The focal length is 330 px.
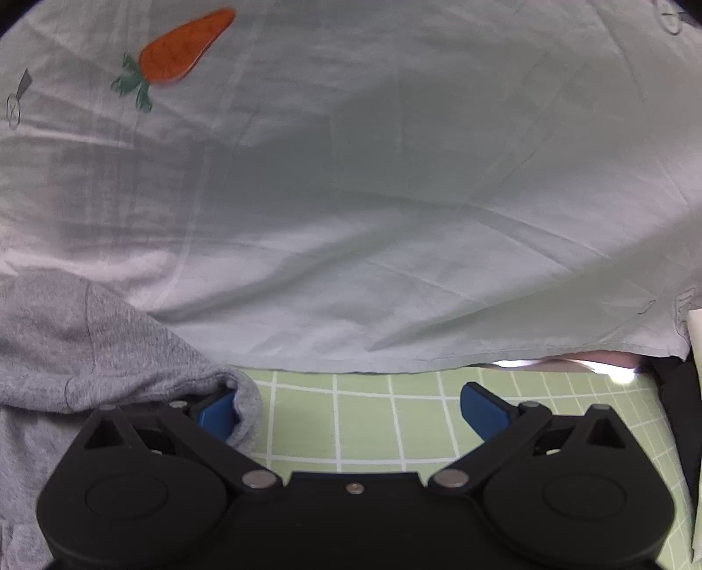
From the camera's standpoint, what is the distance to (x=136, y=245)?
17.3 centimetres

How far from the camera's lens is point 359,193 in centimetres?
16.7

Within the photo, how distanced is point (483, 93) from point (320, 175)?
0.303 ft

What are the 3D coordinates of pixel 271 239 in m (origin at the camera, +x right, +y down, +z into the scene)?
(-0.052, -0.039, 0.183)

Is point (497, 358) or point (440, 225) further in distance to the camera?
point (497, 358)

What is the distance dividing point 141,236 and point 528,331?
0.291 m

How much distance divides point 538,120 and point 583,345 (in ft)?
0.752

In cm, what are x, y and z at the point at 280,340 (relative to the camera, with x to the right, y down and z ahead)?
(-5.1, 2.2, 20.6)

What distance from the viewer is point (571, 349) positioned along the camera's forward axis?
265mm

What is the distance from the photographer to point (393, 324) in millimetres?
217

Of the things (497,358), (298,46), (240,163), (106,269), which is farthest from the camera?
(497,358)

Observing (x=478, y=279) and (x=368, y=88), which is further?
(x=478, y=279)

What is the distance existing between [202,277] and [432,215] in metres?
0.144

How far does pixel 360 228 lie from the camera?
0.601ft

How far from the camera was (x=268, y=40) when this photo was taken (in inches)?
4.07

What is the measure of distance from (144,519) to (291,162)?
15.7cm

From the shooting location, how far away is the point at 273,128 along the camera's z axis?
136 millimetres

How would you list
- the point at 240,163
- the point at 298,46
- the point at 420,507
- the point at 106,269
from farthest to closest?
the point at 106,269 > the point at 240,163 > the point at 298,46 > the point at 420,507

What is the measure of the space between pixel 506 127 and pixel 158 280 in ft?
0.730

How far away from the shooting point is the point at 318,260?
0.194 m

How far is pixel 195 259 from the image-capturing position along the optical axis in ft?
0.604

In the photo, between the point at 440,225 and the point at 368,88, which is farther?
the point at 440,225

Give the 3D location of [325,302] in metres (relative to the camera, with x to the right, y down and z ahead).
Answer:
(-0.022, -0.002, 0.210)
